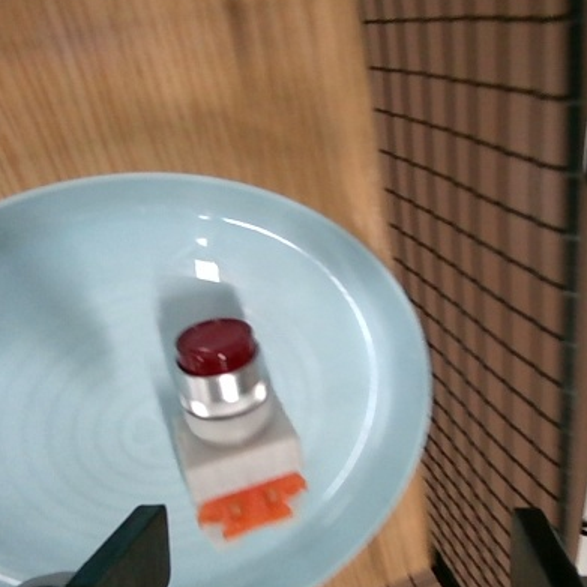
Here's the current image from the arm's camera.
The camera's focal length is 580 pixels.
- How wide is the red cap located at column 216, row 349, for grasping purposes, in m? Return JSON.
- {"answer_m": 0.024}
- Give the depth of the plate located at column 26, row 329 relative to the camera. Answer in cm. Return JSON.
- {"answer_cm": 16.7}
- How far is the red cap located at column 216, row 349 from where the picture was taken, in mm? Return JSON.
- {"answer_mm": 175}
